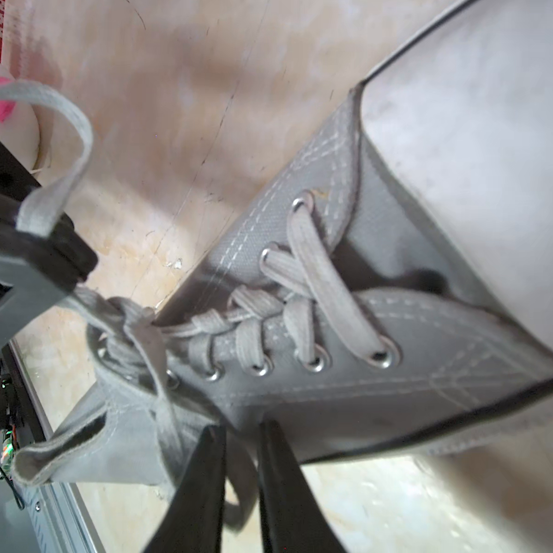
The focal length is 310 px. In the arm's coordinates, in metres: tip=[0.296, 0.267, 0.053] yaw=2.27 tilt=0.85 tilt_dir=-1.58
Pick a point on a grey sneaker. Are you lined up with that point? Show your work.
Grey sneaker: at (415, 363)
Going straight down, the gripper lands at: (240, 447)
Error right in the image ≈ 0.048 m
Error up in the image ≈ 0.030 m
Image right, in the arm's axes = (cos(yaw), sin(yaw)) = (cos(2.27), sin(2.27)) = (-0.644, 0.765)
Image up, in the arm's axes = (-sin(yaw), cos(yaw)) = (-0.765, -0.644)
Move = error right · image right + error up · image up = 0.048 · (-0.644, 0.765) + 0.030 · (-0.765, -0.644) = (-0.054, 0.017) m
Target = tip + move = (0.296, 0.267) + (-0.054, 0.017) = (0.242, 0.284) m
Length of the move = √((-0.054)² + 0.017²) = 0.057 m
Lined up (within 0.02 m)? 0.057 ≥ 0.02, so no
